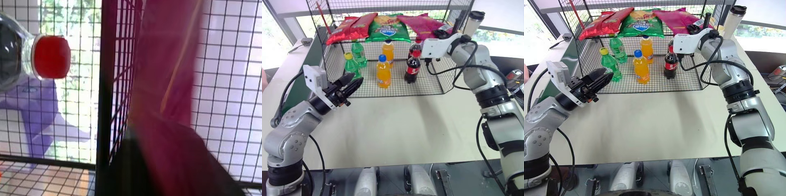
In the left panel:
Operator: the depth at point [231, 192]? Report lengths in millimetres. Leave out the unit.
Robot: 64
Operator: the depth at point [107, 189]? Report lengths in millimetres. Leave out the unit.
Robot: 60
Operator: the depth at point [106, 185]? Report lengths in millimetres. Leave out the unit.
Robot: 61
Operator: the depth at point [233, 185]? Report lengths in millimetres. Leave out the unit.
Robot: 66
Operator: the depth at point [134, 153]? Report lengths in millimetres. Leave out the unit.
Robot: 68
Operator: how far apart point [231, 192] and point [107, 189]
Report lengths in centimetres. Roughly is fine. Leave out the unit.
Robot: 3
